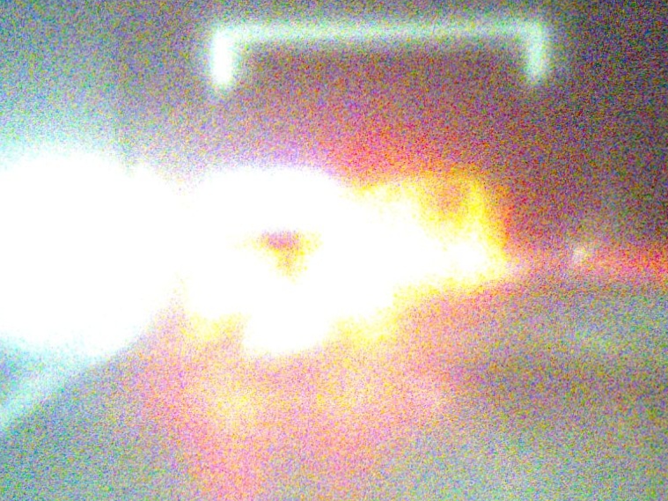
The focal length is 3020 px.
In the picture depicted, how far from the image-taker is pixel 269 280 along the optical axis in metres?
30.7

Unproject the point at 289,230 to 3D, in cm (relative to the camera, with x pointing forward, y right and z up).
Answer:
(3088, -46, 21)

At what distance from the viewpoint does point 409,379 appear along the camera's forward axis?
101 feet

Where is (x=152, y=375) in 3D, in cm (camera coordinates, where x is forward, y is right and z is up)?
(3072, -185, -126)

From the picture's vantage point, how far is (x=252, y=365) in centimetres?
3081

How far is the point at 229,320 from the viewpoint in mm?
30861

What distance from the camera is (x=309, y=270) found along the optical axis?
3067cm

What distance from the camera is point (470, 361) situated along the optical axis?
3093 cm

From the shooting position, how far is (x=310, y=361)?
1209 inches

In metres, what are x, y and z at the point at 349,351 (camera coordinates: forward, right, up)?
(30.78, 0.16, -1.03)

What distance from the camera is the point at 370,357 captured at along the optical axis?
30.9m

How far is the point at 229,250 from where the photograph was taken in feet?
101
